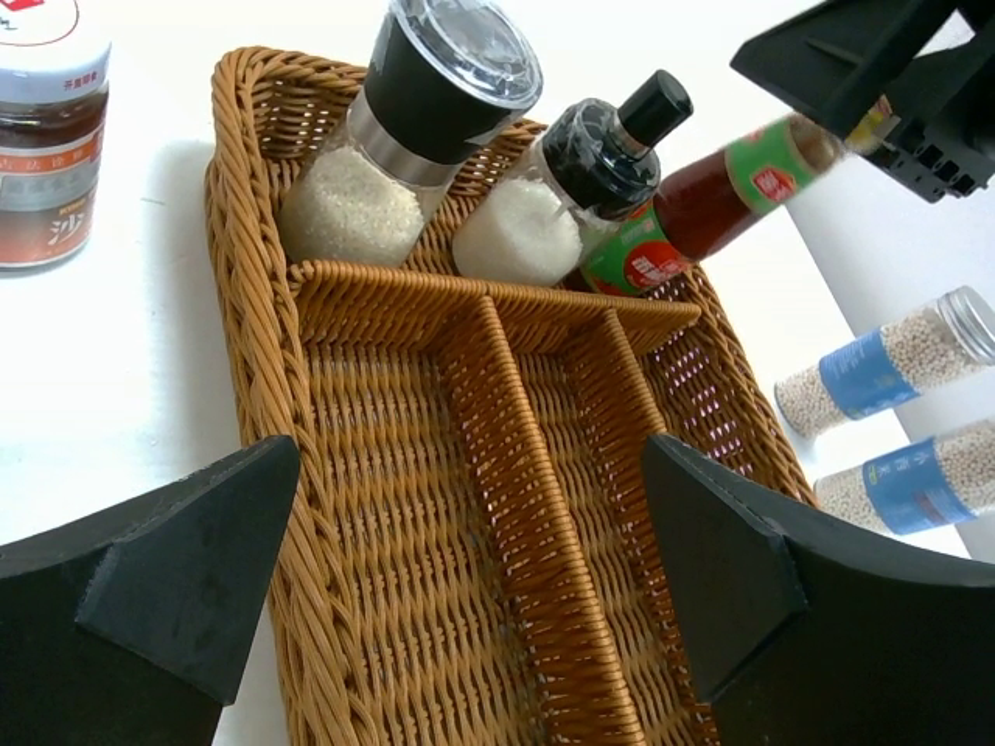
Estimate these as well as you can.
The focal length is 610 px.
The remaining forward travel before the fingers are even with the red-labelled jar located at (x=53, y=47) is 3.9 in.
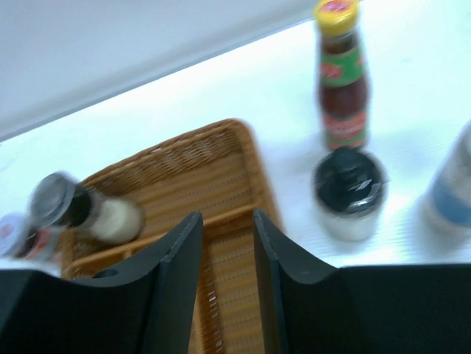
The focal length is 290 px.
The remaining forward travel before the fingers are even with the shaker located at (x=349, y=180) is 2.3 in.
